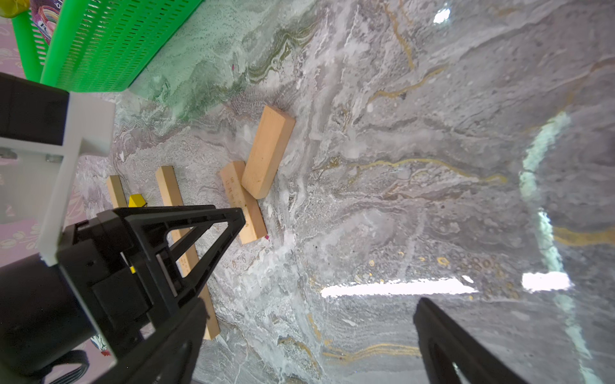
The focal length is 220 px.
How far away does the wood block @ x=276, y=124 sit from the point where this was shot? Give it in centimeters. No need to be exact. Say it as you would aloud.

seventeen centimetres

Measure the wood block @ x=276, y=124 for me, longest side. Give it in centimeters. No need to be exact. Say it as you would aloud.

eight centimetres

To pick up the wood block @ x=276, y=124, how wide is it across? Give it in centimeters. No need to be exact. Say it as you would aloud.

three centimetres

